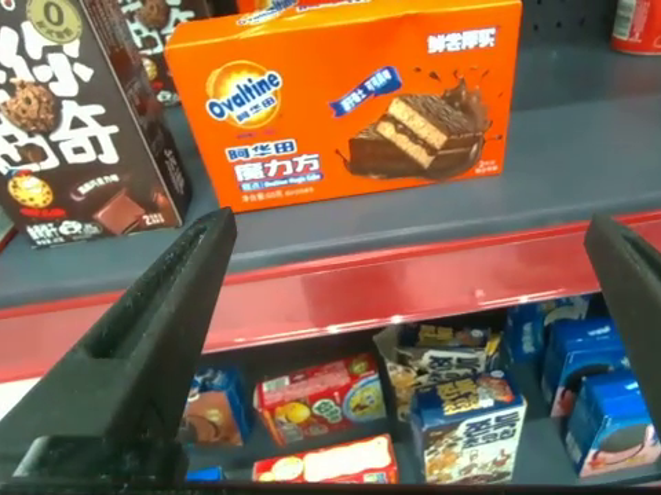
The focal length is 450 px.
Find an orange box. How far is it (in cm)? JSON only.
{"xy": [344, 95], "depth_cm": 23.8}
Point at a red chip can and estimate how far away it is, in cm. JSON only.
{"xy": [654, 22], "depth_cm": 40.9}
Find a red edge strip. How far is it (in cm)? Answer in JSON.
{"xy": [349, 293], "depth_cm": 24.3}
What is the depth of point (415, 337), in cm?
53.5
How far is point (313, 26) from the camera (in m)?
0.21
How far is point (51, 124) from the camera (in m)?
0.23
